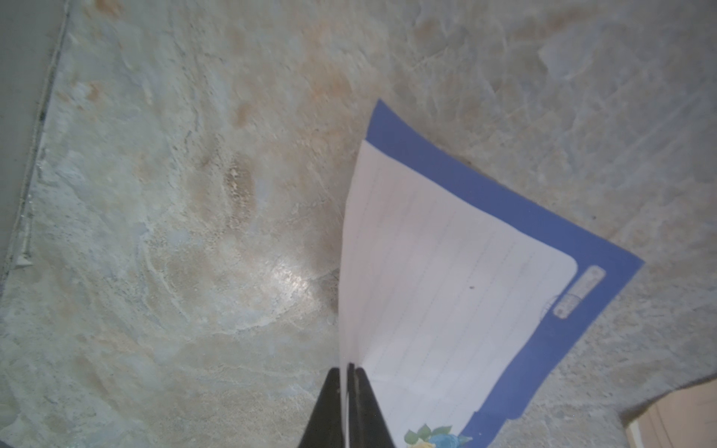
Work out how far the surface at (148, 328) is from the surface at (315, 432). Answer in meters. Tell me briefly.
I get 0.105 metres.
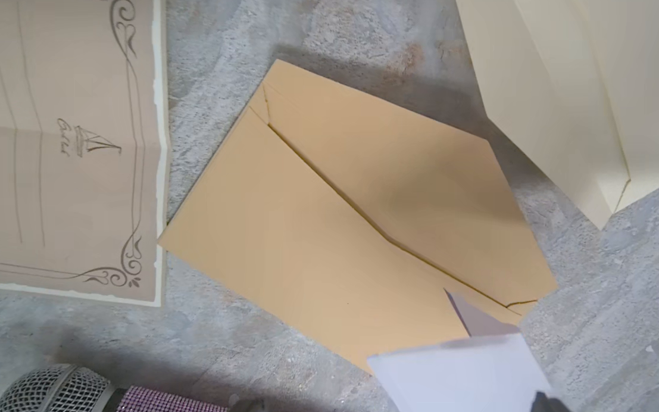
Work out how far the surface at (159, 278) is from the surface at (196, 277). Answer in meters. Tell me briefly.
I get 0.021 metres.
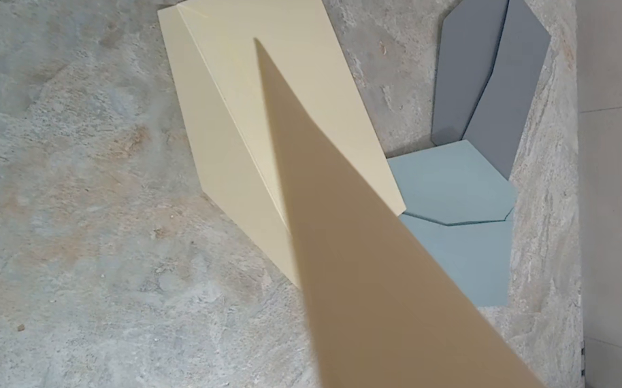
Work out how far the surface at (614, 85) is from the surface at (472, 108). Answer in meters. Tell me briefly.
I get 0.296 metres.
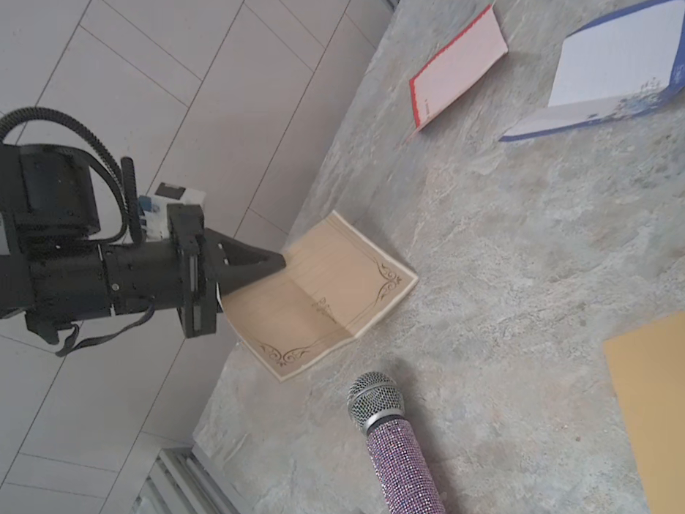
Work out how far the surface at (142, 371) is from the surface at (496, 102). Answer in meters. Tell me briefly.
I get 0.553 metres.
